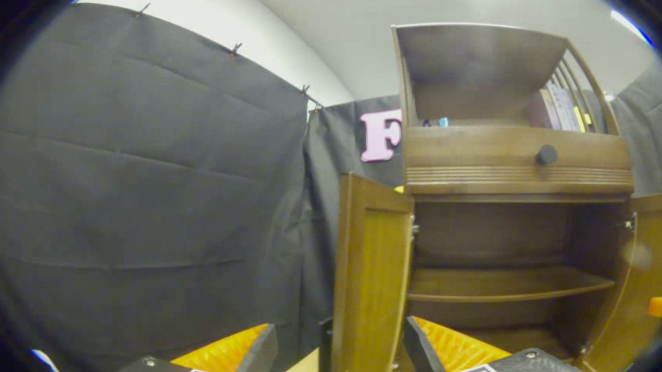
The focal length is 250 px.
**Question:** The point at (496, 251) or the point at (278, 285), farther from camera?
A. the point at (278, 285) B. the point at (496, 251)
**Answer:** A.

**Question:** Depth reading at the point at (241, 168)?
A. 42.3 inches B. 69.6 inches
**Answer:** A.

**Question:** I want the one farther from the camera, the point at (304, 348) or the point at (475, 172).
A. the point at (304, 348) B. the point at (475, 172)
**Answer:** A.

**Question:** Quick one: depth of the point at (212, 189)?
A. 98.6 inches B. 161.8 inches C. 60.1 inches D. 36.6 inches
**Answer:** D.

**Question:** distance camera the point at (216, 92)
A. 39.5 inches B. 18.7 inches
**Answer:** A.

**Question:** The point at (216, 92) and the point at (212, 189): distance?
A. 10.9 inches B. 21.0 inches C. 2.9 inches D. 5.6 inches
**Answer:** B.

